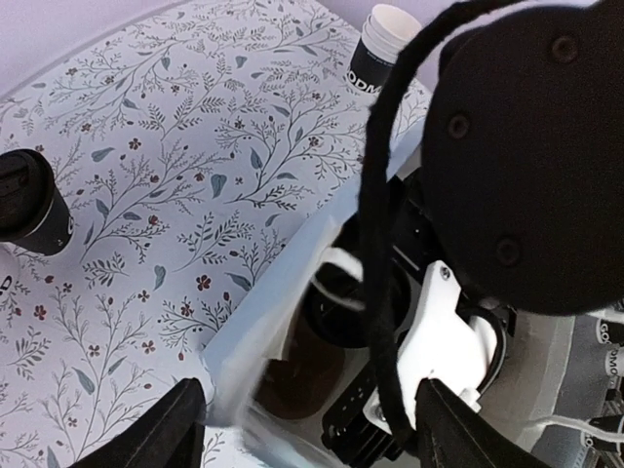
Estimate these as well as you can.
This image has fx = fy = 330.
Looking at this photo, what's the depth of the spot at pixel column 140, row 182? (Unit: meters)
0.362 m
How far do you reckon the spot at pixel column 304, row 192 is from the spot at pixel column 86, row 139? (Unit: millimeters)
301 mm
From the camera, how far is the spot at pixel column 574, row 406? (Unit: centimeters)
44.3 cm
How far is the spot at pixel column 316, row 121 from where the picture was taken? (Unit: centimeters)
47.1 cm
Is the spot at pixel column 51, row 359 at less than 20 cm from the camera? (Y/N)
N
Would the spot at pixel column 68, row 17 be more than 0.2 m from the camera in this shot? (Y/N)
Y
